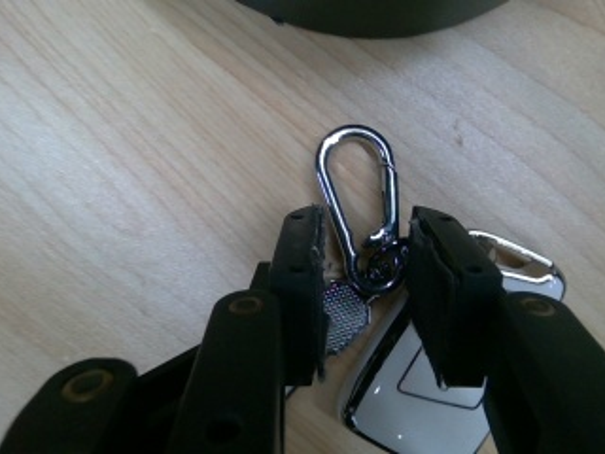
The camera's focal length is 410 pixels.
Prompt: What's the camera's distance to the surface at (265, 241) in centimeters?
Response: roughly 11.7 cm

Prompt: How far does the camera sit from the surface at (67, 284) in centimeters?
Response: roughly 11.7 cm

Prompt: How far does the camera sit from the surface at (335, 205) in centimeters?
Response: roughly 11.4 cm

